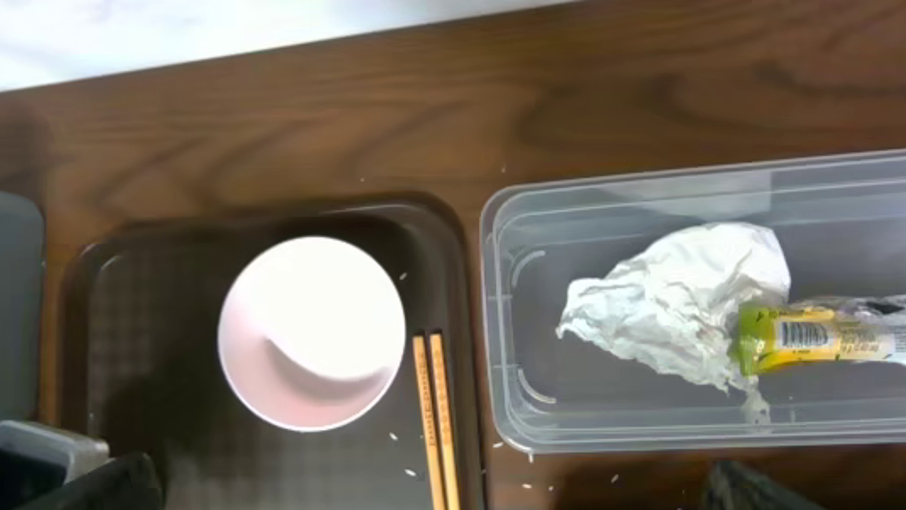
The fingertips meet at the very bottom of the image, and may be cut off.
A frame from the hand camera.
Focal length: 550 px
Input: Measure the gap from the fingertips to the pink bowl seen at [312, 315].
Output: About 11.8 in.
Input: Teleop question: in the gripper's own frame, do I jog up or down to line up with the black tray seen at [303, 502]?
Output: Down.
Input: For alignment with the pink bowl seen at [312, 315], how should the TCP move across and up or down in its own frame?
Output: Left: 3.1 in, down: 3.8 in.
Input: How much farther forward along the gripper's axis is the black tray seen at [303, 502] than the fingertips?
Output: About 8.3 in.
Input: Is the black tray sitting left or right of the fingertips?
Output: Left.
